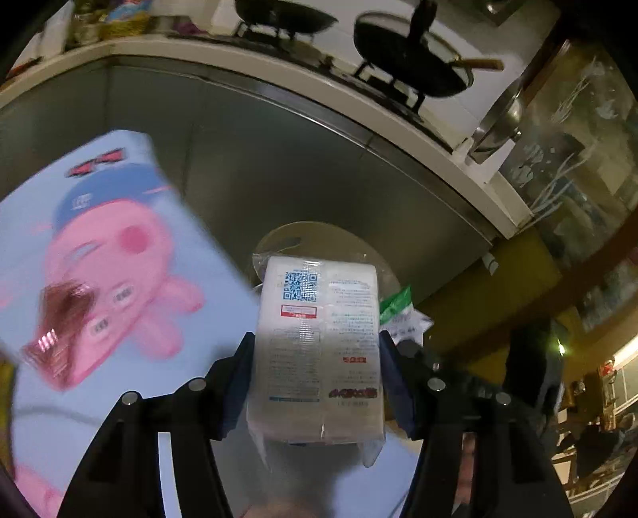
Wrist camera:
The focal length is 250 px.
From this photo, how wide is the white plastic-wrapped pack? Measure in centimetres.
5.7 centimetres
Estimate the distance between the camera and the white plastic-wrapped pack. Measure in centimetres.
10.0 centimetres
